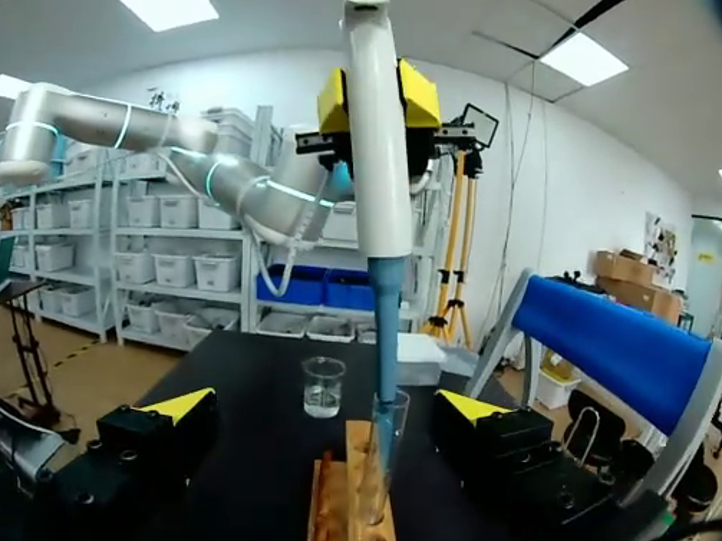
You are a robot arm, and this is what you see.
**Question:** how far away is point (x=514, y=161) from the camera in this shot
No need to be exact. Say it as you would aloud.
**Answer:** Two hundred thirty-eight centimetres.

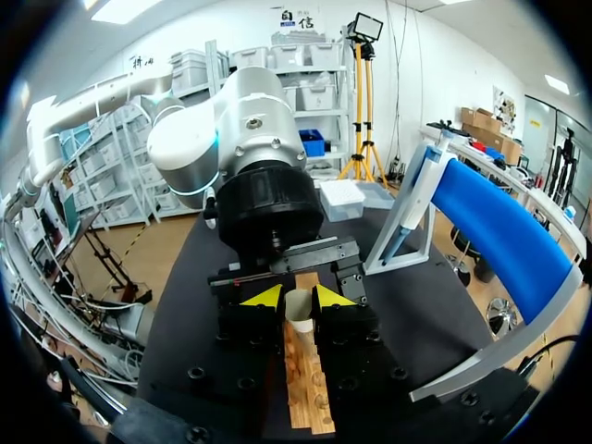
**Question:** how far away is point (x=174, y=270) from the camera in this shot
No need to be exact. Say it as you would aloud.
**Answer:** Forty-two centimetres.

